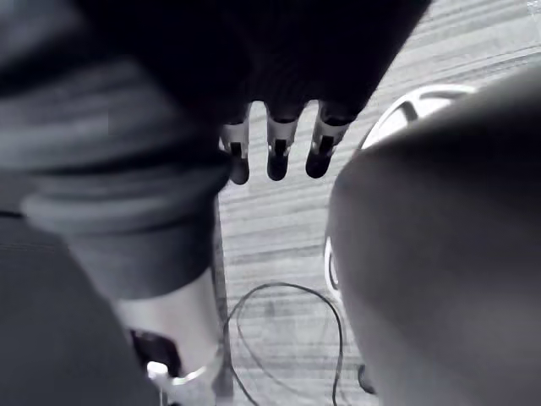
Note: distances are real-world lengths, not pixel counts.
Going straight from the point at 279,220 to the point at 491,156 covers 22.4 inches.
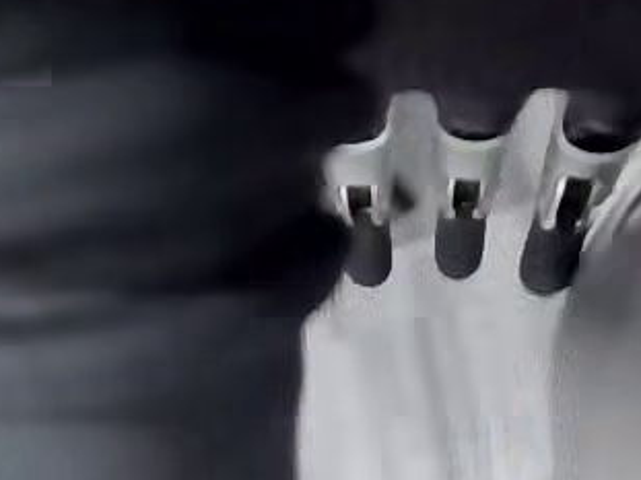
Going straight from the point at 11,213 to the point at 576,281 covers 5.2 inches.
